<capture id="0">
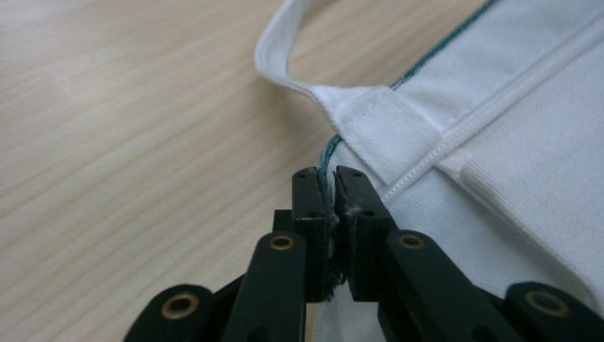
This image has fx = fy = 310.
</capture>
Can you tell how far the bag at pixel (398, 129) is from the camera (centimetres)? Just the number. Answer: 15.1
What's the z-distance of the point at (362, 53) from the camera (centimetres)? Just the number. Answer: 21.0
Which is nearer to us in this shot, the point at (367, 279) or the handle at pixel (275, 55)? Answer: point at (367, 279)
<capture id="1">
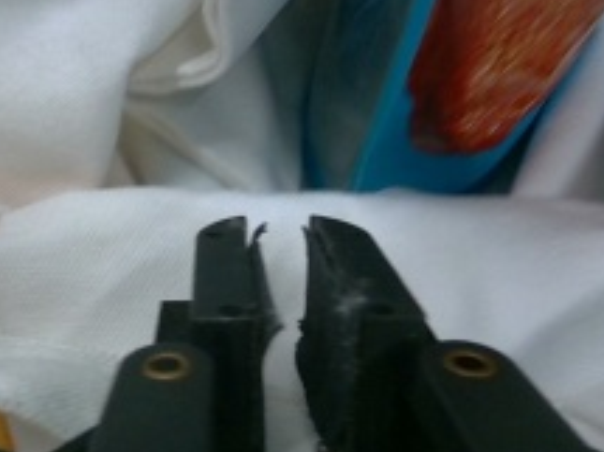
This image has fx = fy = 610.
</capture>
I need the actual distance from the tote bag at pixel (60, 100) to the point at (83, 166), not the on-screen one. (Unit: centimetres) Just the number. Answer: 1.6
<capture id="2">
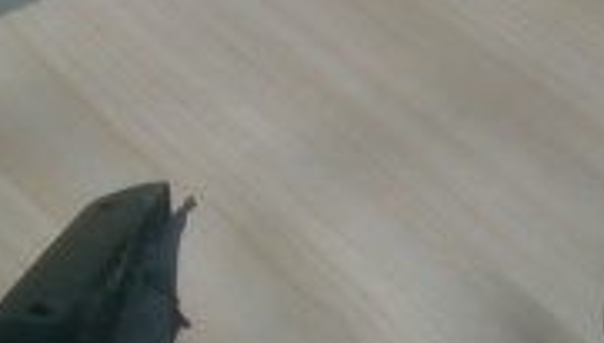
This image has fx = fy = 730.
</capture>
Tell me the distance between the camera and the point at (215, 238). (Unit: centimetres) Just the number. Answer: 13.2
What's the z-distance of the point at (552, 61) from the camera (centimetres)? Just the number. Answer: 14.8
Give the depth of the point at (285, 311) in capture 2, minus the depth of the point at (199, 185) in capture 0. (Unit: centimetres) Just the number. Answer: -2.4
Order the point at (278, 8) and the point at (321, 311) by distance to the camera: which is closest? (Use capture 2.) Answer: point at (321, 311)
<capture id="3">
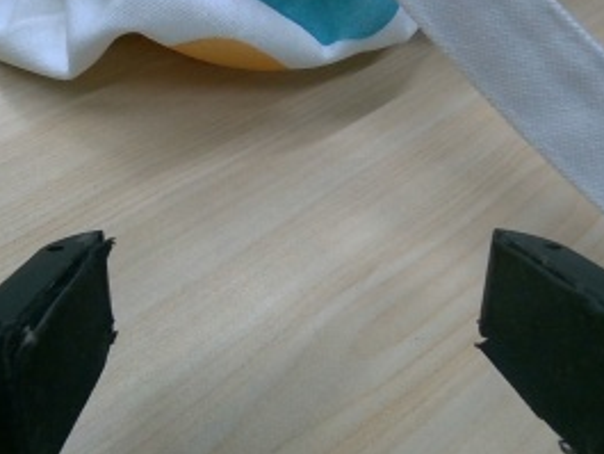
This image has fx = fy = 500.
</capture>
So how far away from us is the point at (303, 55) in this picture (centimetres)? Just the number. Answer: 16.2
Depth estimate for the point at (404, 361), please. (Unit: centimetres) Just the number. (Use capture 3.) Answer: 14.2
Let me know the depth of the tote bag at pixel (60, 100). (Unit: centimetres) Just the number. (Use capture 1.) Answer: 13.5
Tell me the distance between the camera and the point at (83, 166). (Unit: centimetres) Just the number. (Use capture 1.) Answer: 13.8
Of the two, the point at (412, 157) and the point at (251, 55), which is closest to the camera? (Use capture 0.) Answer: point at (412, 157)
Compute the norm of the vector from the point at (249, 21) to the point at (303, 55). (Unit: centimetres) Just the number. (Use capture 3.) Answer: 2.2
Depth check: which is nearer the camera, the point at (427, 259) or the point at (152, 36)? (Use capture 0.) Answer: point at (427, 259)
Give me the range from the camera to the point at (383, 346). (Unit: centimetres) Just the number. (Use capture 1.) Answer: 7.3
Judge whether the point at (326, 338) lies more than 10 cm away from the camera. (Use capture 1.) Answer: No.
